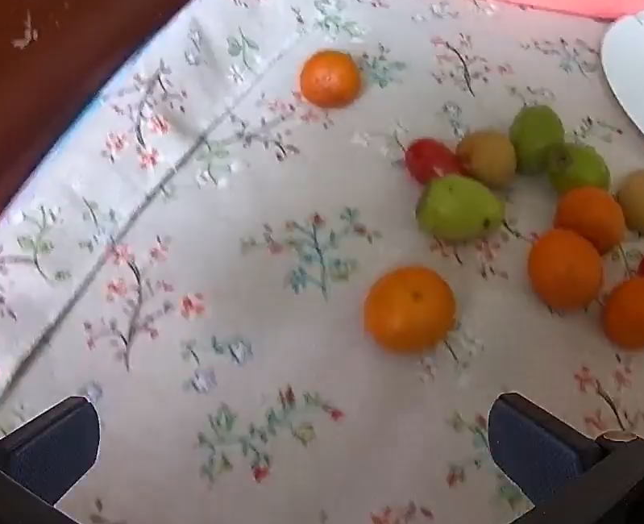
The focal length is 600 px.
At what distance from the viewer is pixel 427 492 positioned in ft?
0.65

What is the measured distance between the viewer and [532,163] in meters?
0.27

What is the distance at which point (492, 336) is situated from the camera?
231mm

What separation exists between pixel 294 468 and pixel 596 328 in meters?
0.13

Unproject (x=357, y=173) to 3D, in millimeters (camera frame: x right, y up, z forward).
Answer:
(17, 41, 281)

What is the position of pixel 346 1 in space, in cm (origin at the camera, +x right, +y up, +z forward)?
(1.8, 17.7, 38.1)

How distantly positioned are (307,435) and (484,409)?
66mm

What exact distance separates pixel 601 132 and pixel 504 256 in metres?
0.11

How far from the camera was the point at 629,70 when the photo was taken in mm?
318

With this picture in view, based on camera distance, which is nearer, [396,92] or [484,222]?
[484,222]

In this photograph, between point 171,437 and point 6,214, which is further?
point 6,214

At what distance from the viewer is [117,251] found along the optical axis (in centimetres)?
26.2

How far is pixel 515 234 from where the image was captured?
0.26 metres

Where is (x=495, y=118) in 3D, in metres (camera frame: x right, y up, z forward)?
(0.092, 0.075, 0.302)

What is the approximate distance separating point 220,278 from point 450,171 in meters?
0.11

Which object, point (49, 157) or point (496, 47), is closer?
point (49, 157)

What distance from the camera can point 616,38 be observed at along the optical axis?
0.33m

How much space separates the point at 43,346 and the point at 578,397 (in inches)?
8.62

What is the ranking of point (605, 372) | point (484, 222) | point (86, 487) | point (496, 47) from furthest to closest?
point (496, 47), point (484, 222), point (605, 372), point (86, 487)

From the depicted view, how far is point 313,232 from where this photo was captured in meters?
0.26

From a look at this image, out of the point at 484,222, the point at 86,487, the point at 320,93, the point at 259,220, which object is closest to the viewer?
the point at 86,487

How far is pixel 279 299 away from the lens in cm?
24.3

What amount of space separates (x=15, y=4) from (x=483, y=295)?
0.780ft
